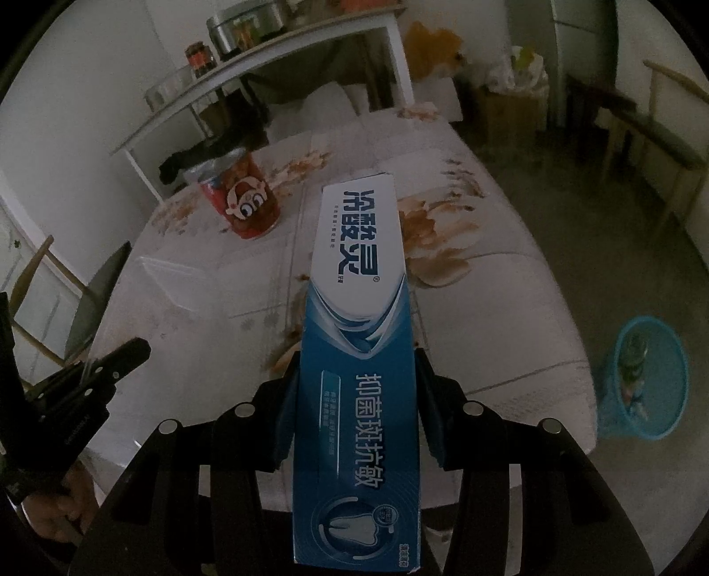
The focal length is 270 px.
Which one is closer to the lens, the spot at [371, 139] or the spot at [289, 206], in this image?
the spot at [289, 206]
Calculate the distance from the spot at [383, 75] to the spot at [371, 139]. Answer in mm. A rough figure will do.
1364 millimeters
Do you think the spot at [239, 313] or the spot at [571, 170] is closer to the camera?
the spot at [239, 313]
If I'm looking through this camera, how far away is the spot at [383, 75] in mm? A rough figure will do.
1192 millimeters
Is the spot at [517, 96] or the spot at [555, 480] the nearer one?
the spot at [555, 480]
